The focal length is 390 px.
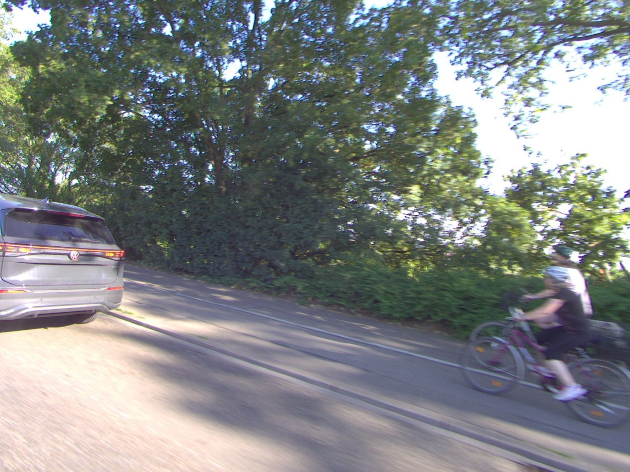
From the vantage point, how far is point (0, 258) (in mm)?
3493

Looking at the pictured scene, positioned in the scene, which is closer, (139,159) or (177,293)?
(177,293)

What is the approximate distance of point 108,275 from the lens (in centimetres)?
427

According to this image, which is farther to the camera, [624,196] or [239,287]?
[624,196]

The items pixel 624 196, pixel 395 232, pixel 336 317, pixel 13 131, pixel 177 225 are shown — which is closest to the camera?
pixel 336 317

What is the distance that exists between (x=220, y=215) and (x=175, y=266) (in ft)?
6.90

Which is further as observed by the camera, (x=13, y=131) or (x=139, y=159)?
(x=13, y=131)

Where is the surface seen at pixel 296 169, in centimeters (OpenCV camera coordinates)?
(-47, -158, 957)

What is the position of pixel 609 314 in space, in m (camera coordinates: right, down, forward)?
(4.79, 1.24, 6.50)

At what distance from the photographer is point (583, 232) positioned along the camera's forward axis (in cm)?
1154

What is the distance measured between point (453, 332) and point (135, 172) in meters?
10.2

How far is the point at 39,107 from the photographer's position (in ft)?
39.7

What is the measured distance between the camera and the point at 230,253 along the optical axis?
1061 cm

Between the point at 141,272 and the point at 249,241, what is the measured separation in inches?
220

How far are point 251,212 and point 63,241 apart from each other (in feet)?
21.7

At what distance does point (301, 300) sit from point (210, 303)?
2190mm

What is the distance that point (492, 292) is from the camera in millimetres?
7774

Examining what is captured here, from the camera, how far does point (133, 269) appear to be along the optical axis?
175 inches

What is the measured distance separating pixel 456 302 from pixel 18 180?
22.6m

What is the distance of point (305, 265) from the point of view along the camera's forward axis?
9397 millimetres

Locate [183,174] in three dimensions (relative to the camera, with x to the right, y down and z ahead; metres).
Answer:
(-3.88, -1.76, 11.38)

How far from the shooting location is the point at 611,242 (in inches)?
431

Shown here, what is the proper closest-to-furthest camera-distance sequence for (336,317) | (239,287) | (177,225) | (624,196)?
(336,317)
(239,287)
(177,225)
(624,196)
